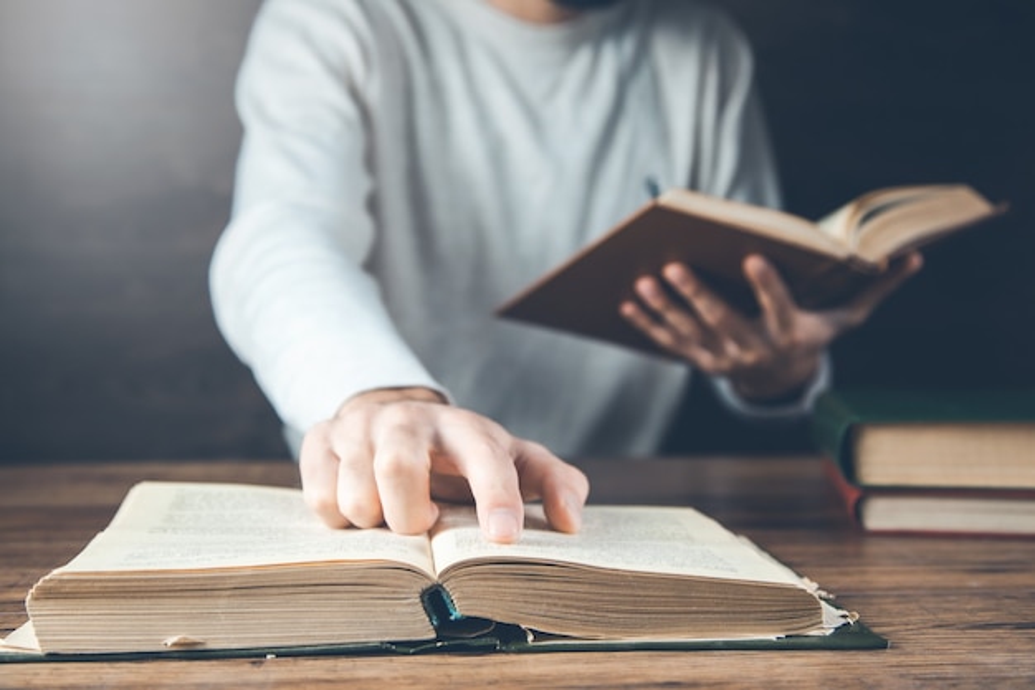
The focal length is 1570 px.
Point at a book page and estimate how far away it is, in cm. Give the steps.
Position in the image: (617, 545)
Edges: (432, 535), (799, 578)
Apparent size = √((799 − 432)² + (578 − 535)²) = 370 px
Actual size ≈ 13.7 cm
Depth = focal length × actual size / apparent size = 1570 × 13.7 / 370 = 58.1 cm
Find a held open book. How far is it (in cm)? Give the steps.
Position in the image: (726, 249)
Edges: (498, 313), (1004, 209)
Apparent size = √((1004 − 498)² + (313 − 209)²) = 517 px
Actual size ≈ 25.7 cm
Depth = focal length × actual size / apparent size = 1570 × 25.7 / 517 = 78.0 cm
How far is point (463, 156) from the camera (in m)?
1.060
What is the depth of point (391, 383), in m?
0.671
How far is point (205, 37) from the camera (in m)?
1.065
